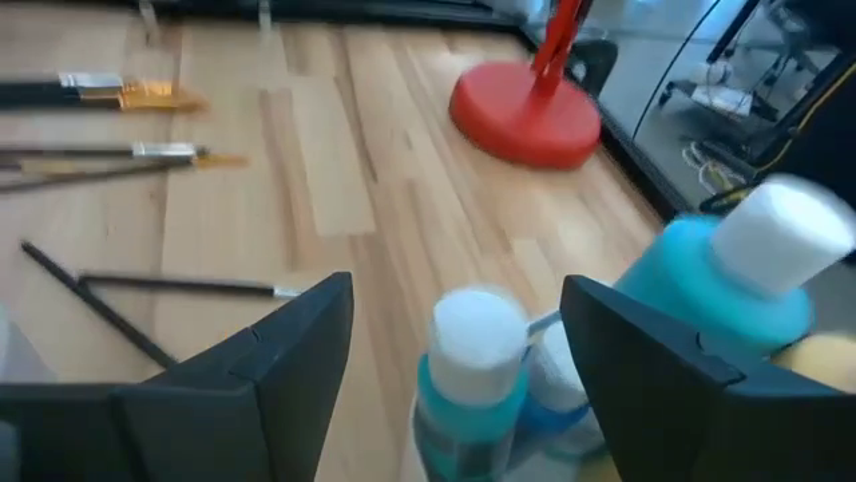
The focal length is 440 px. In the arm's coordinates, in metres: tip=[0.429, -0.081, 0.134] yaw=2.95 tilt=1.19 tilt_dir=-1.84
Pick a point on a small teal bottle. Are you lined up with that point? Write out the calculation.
Small teal bottle: at (471, 376)
Spot straight below the gripper: (458, 336)
Error right in the picture ≈ 0.004 m
Error up in the picture ≈ -0.007 m
Picture right, in the arm's axes = (cos(yaw), sin(yaw)) = (cos(2.95), sin(2.95)) = (-0.982, 0.190)
Picture up, in the arm's axes = (-sin(yaw), cos(yaw)) = (-0.190, -0.982)
Move = error right * picture right + error up * picture up = 0.004 * (-0.982, 0.190) + (-0.007) * (-0.190, -0.982) = (-0.003, 0.008) m
Target = tip + move = (0.429, -0.081) + (-0.003, 0.008) = (0.426, -0.073) m
Distance to move = sqrt((-0.003)^2 + 0.008^2) = 0.009 m
Lined up (within 0.02 m)? 0.009 < 0.02, so yes
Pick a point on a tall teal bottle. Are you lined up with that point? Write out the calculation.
Tall teal bottle: at (720, 273)
Spot straight below the gripper: (458, 336)
Error right in the picture ≈ 0.080 m
Error up in the picture ≈ 0.023 m
Picture right, in the arm's axes = (cos(yaw), sin(yaw)) = (cos(2.95), sin(2.95)) = (-0.982, 0.190)
Picture up, in the arm's axes = (-sin(yaw), cos(yaw)) = (-0.190, -0.982)
Move = error right * picture right + error up * picture up = 0.080 * (-0.982, 0.190) + 0.023 * (-0.190, -0.982) = (-0.083, -0.007) m
Target = tip + move = (0.429, -0.081) + (-0.083, -0.007) = (0.346, -0.088) m
Distance to move = sqrt((-0.083)^2 + (-0.007)^2) = 0.083 m
Lined up (within 0.02 m)? 0.083 >= 0.02, so no
